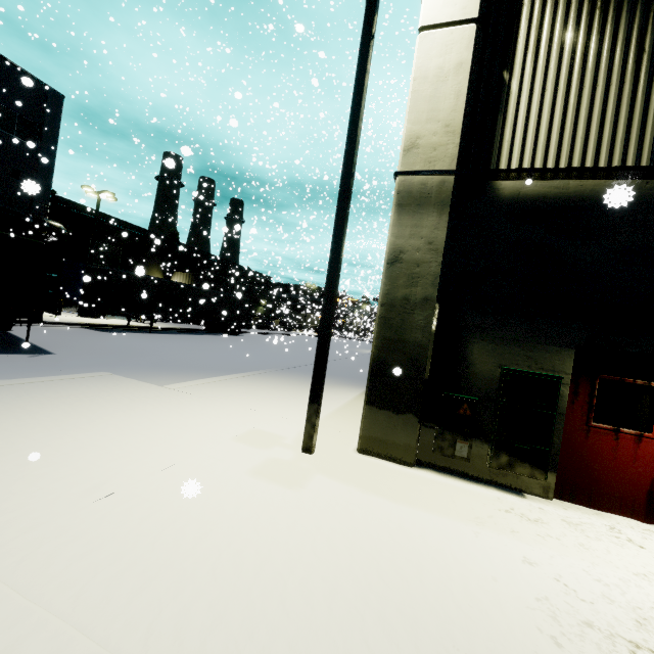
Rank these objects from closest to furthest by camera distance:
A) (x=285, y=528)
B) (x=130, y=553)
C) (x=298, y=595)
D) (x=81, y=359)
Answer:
(x=298, y=595) < (x=130, y=553) < (x=285, y=528) < (x=81, y=359)

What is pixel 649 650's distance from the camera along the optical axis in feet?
8.21

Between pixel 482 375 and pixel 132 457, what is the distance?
5280mm

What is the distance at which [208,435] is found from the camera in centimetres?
550

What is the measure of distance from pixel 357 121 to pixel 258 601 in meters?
6.14

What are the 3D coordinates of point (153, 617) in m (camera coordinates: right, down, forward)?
(-1.16, 1.95, 2.20)

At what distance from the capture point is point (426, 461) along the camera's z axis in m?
5.50

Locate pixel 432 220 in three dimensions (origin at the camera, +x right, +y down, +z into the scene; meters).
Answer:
(1.75, -1.77, 5.42)

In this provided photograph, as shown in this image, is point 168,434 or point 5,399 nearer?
point 168,434

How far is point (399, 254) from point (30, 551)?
5.56m

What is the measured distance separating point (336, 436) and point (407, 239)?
389 cm

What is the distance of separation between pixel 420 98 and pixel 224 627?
7.18 metres

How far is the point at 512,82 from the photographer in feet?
17.4

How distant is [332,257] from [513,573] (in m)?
4.46

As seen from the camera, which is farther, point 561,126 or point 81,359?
point 81,359

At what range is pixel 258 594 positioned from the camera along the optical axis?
8.23ft

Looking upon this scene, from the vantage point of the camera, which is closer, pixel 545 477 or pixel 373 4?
pixel 545 477

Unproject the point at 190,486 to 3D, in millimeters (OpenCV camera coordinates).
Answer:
(-1212, 1420, 2904)

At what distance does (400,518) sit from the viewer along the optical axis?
151 inches

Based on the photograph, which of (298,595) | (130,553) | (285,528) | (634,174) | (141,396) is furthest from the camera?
(141,396)

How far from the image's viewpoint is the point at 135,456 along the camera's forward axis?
4406 mm

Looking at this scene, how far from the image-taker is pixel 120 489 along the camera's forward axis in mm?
3594

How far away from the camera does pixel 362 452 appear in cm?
564
